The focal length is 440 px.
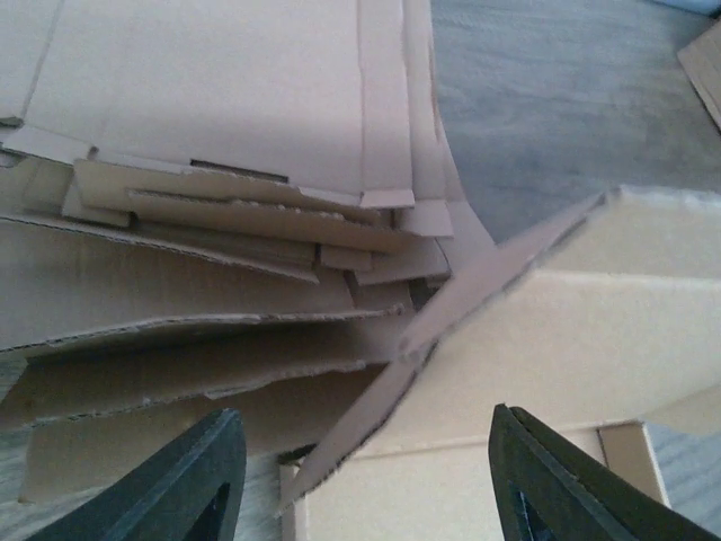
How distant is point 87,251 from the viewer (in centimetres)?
18.9

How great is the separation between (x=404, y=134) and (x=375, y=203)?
58mm

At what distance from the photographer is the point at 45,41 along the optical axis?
0.208m

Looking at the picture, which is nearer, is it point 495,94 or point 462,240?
point 462,240

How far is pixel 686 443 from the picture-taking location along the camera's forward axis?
11.78 inches

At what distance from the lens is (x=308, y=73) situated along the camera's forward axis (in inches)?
10.38

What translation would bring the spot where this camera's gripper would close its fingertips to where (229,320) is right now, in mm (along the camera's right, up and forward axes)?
(-43, 20, 43)

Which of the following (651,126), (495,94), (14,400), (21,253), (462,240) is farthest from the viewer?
(651,126)

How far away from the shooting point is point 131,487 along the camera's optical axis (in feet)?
0.198

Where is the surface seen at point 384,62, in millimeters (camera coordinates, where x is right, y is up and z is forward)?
(12, 134, 278)

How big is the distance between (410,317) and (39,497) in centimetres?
17.1

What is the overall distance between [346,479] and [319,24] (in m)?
0.269

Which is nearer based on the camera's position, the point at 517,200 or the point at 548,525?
the point at 548,525

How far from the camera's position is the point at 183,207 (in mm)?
190

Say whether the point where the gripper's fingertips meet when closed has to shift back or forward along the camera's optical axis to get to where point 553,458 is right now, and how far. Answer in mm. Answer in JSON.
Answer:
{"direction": "back", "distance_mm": 28}

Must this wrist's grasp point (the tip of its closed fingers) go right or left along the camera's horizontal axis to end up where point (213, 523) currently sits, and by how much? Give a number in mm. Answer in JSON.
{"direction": "left", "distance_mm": 28}

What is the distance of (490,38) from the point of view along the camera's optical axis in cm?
38.6

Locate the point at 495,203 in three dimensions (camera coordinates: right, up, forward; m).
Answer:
(0.092, 0.050, 0.313)

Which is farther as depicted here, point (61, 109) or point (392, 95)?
point (392, 95)

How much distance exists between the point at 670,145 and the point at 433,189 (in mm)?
332

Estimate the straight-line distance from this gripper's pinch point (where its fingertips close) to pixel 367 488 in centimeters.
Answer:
13.4

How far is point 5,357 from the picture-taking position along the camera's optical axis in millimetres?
172

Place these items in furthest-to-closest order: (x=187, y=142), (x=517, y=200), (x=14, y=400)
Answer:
1. (x=517, y=200)
2. (x=187, y=142)
3. (x=14, y=400)

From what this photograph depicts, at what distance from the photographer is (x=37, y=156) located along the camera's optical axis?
0.166m

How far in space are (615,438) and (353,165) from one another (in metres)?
0.224

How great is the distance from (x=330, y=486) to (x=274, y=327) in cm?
7.9

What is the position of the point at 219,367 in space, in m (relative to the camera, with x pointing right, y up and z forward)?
(-0.053, -0.034, 0.160)
